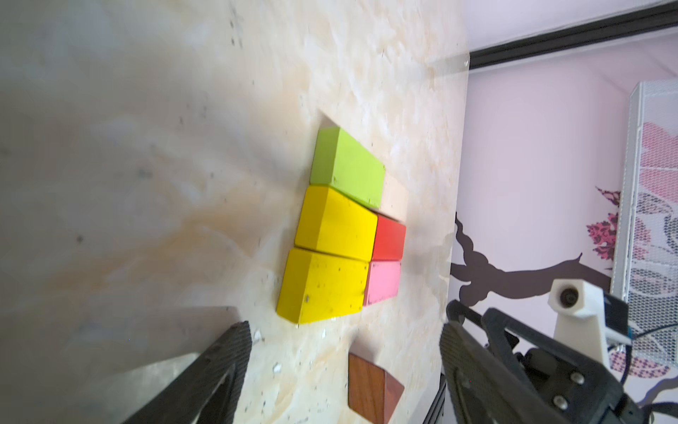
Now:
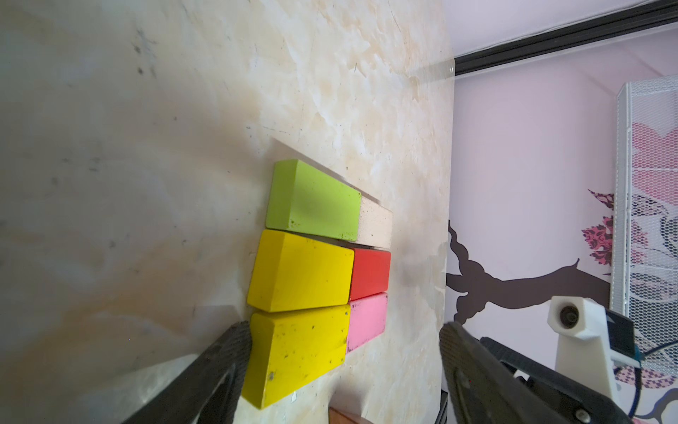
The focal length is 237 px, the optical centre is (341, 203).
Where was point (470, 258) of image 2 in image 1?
[475, 249]
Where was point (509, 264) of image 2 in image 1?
[513, 255]
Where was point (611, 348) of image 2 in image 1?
[606, 325]
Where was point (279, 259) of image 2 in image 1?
[322, 208]
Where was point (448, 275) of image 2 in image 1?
[453, 264]
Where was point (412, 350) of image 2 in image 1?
[417, 326]
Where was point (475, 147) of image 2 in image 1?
[486, 141]
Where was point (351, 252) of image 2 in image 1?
[375, 217]
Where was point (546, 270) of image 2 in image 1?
[549, 263]
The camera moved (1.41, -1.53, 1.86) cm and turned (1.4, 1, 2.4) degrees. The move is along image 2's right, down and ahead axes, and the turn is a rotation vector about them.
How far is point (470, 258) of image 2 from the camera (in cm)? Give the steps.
Match in image 1: (475, 249)
Lens distortion: small
Corrected for the turn = (475, 249) rotated by (-1.4, -1, -2.4) degrees = (472, 249)
Parallax in y = 249 - 258 = -9 px, too small to triangulate
Depth by eye ~ 54.7 cm
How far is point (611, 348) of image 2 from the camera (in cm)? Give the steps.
Match in image 1: (606, 325)
Lens distortion: small, but non-square pixels can throw off triangulation
Depth by eye ~ 18.9 cm
